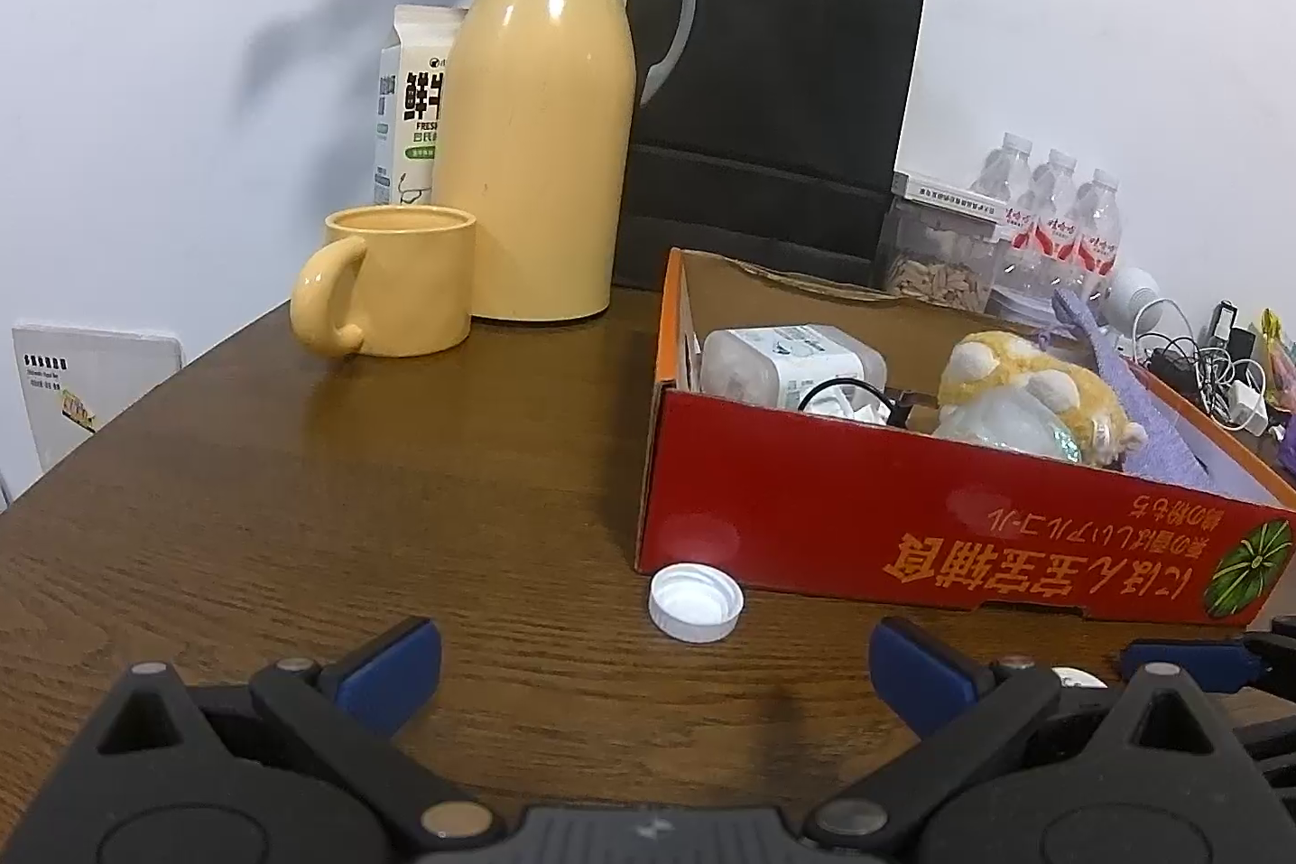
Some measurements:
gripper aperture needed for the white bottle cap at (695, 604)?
~3.1 cm
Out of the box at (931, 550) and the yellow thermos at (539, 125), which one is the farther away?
The yellow thermos
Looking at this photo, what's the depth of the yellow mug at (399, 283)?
~35.2 cm
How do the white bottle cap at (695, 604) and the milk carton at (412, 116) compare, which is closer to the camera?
The white bottle cap
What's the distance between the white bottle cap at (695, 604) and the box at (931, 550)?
~8.5 cm
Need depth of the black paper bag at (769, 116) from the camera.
~51.8 cm
